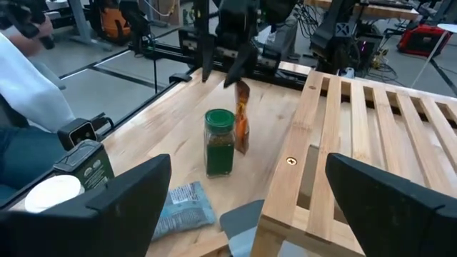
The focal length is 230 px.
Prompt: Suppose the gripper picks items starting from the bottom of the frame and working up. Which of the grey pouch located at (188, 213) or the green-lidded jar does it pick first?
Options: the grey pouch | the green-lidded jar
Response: the grey pouch

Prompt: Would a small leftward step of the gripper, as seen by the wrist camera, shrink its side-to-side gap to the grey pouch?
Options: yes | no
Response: yes

